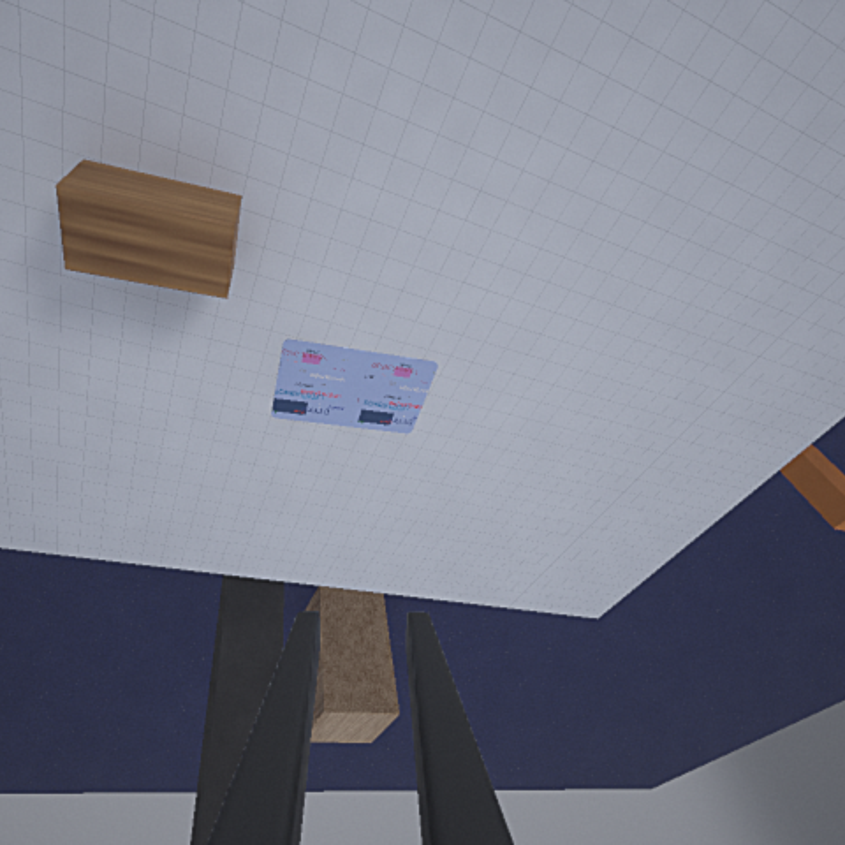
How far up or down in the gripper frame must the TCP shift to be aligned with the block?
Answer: 3.3 inches up
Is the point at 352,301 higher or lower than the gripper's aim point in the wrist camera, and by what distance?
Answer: 1.9 inches up
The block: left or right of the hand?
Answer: Left
